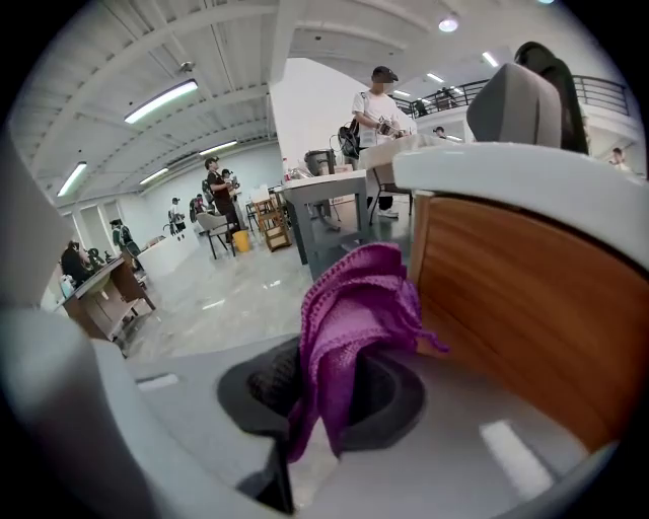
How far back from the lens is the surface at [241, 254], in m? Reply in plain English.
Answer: From the viewpoint of this photo, the surface at [241, 254] is 2.186 m away.
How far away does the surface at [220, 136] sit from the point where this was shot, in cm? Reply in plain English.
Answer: The range from the camera to the surface at [220, 136] is 331.3 cm.
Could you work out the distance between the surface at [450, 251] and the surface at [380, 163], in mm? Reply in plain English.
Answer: Measured point to point, the surface at [450, 251] and the surface at [380, 163] are 1196 mm apart.
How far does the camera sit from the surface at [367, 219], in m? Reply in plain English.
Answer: The distance from the camera to the surface at [367, 219] is 0.881 m.
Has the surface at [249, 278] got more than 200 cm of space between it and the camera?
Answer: no
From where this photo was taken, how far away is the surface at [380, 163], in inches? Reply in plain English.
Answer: The surface at [380, 163] appears at a camera distance of 39.4 in.
